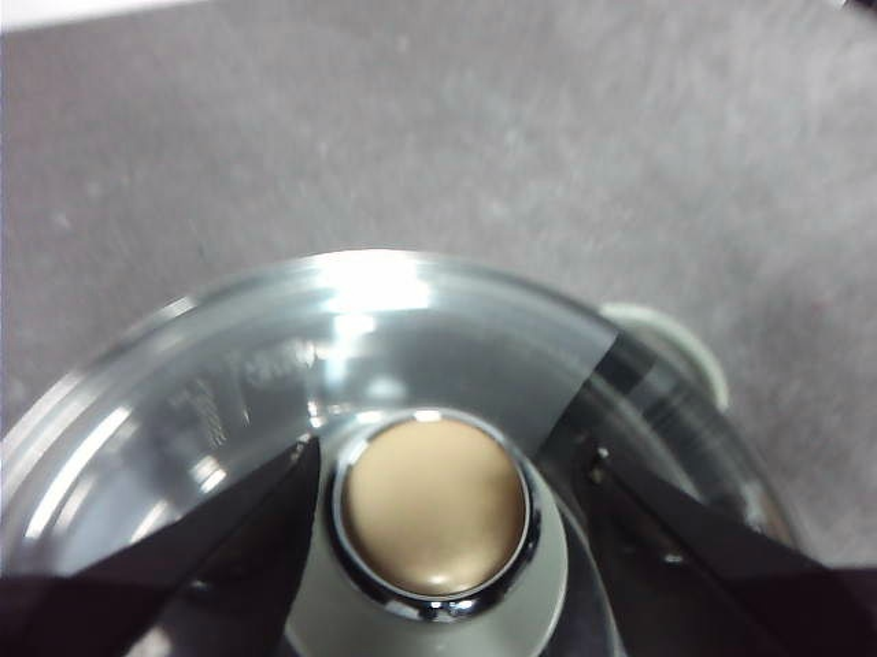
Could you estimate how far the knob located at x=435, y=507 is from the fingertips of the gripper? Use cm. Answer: 1.1 centimeters.
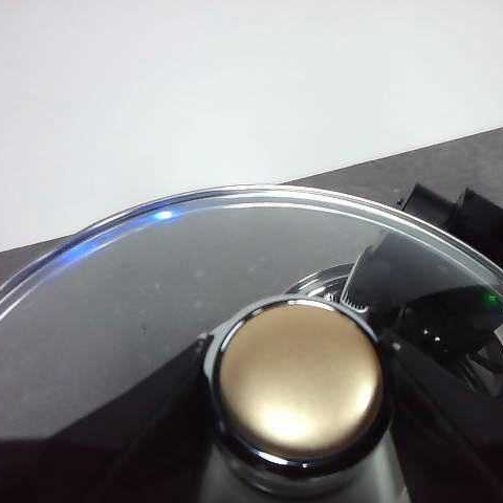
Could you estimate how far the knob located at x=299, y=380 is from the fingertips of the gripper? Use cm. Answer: 3.1 centimeters.
